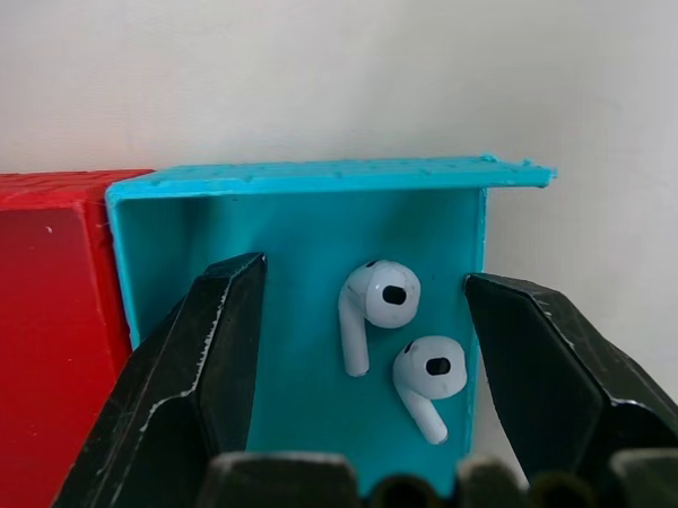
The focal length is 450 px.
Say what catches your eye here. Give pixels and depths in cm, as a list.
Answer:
- teal tray (309, 227): 11.0 cm

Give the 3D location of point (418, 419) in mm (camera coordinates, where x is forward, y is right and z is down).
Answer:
(113, 20, 42)

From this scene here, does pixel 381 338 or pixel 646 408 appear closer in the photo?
pixel 646 408

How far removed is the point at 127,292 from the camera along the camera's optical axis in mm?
74

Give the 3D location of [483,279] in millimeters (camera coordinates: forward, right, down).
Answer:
(93, 30, 5)

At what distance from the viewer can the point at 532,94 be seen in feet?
0.365

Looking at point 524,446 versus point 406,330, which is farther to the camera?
point 406,330

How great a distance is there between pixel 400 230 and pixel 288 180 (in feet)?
0.147

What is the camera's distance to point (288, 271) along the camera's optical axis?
11.2cm

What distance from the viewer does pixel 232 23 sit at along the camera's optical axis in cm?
10.5

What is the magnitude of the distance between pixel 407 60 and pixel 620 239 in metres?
0.073

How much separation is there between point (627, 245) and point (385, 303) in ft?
0.230

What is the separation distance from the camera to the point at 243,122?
109 millimetres

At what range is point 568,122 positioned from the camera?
11.2 cm

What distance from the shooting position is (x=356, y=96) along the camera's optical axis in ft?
0.359

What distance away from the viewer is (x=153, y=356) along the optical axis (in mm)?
66
